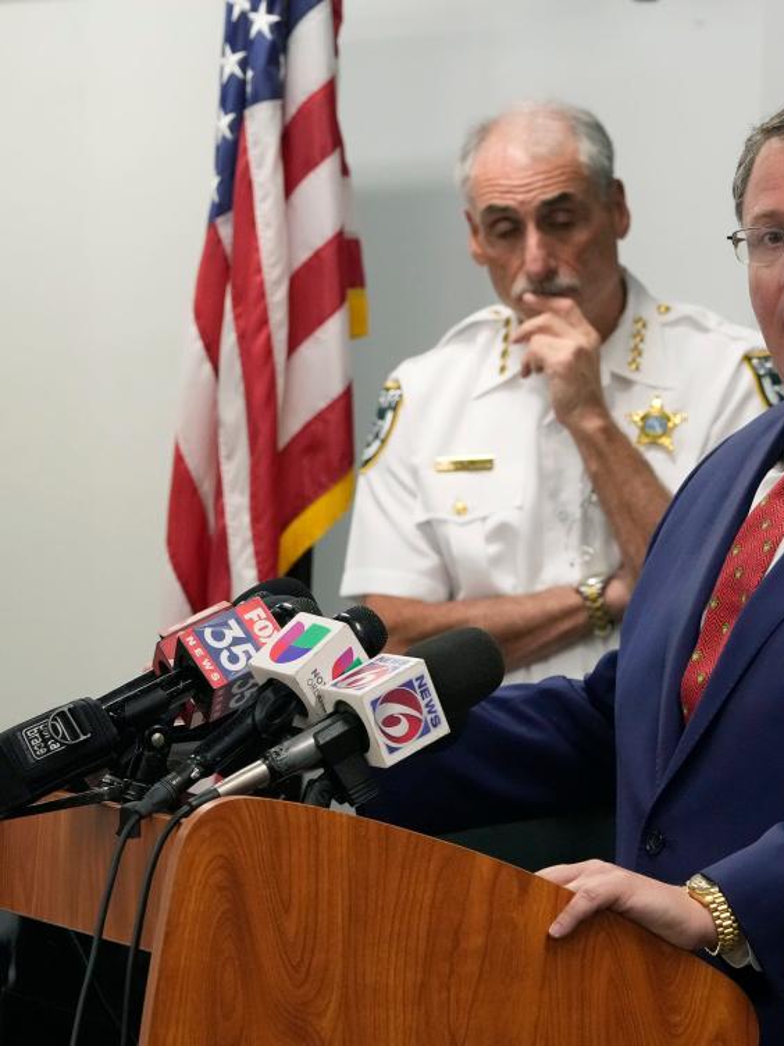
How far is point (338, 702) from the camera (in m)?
3.125
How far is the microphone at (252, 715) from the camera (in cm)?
313.3
